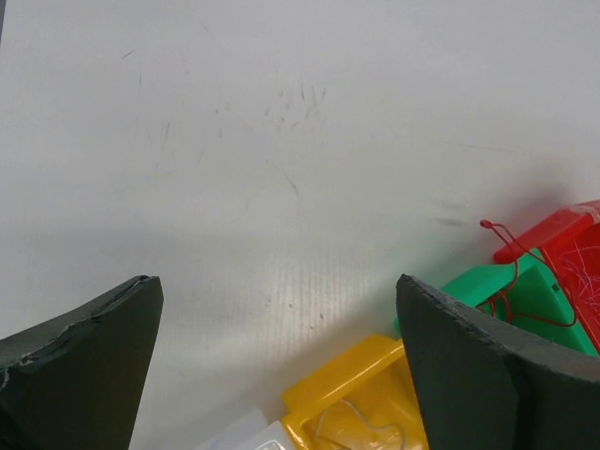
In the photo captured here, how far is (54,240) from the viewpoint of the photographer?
13.75 inches

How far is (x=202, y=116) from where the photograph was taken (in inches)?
15.16

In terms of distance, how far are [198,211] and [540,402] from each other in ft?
1.10

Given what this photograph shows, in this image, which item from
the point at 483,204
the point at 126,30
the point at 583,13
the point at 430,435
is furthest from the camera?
the point at 583,13

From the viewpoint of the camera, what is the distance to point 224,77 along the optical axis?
0.39 m

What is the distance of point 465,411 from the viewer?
9.5 cm

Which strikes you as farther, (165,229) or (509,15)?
(509,15)

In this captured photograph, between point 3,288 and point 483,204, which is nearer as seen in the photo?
point 3,288

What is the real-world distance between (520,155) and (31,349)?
46.5cm

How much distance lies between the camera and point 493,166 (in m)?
0.44

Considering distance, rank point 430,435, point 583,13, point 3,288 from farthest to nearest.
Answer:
1. point 583,13
2. point 3,288
3. point 430,435

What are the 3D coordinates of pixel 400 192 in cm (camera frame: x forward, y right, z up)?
(41.3, 9.5, 3.1)

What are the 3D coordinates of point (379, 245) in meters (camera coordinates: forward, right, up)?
(0.404, 0.074, -0.020)

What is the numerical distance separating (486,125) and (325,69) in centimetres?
17.2

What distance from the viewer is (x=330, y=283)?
0.39 metres

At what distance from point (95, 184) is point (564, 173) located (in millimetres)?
455

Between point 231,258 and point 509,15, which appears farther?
point 509,15

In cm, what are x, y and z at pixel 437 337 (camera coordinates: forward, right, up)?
(11.2, 3.5, -2.9)

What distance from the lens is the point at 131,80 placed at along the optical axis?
0.38m

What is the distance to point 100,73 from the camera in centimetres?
37.3

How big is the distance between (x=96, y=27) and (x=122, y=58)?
3.6 cm

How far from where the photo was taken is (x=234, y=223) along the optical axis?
0.38m

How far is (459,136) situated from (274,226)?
0.21 metres
